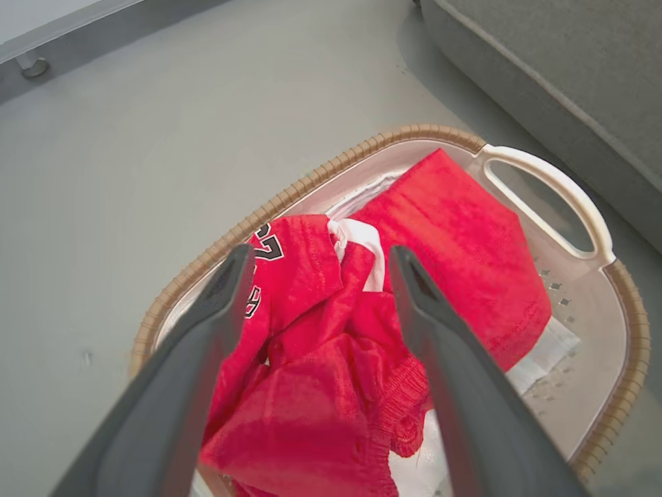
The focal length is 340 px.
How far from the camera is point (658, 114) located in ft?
0.875

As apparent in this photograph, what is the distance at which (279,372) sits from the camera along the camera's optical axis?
0.614ft

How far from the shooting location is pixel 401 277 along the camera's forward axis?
0.314 feet

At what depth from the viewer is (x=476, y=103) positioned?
1.456 feet

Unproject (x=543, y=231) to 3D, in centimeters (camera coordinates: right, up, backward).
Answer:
(15.9, 1.3, -25.7)

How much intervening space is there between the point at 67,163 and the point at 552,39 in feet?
1.726

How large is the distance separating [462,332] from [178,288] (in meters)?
0.172

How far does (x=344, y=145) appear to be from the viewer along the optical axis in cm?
41.3

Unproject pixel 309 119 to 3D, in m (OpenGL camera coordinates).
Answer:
(-0.026, 0.165, -0.421)

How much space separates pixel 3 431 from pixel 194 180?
0.309 meters

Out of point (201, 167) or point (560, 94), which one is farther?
point (201, 167)

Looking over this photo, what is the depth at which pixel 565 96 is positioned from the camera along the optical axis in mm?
321

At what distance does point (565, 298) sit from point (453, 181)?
12.7 centimetres

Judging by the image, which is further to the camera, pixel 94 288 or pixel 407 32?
pixel 407 32

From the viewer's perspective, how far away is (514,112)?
1.297 ft

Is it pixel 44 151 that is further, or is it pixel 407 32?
pixel 407 32

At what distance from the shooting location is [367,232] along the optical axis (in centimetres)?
22.7

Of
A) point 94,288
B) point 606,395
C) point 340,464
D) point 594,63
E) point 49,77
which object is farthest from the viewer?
point 49,77

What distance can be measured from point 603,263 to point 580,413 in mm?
99

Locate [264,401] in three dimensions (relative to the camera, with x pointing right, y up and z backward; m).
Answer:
(-0.034, -0.078, -0.173)

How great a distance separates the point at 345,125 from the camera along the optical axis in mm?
422

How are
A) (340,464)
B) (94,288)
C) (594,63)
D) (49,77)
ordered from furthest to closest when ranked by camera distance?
(49,77) → (94,288) → (594,63) → (340,464)

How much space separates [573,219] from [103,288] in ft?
1.736
